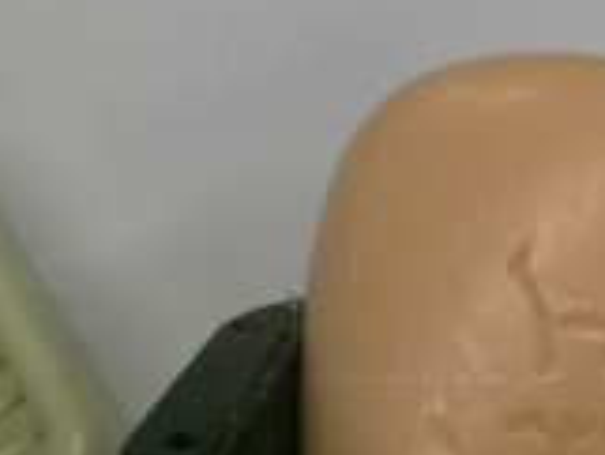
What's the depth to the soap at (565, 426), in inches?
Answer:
2.7
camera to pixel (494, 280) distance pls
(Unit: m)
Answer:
0.076
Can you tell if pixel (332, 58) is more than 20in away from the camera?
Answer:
no
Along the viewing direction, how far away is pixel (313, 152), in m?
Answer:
0.215
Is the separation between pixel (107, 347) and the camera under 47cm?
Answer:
yes
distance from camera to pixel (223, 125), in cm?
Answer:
22.2
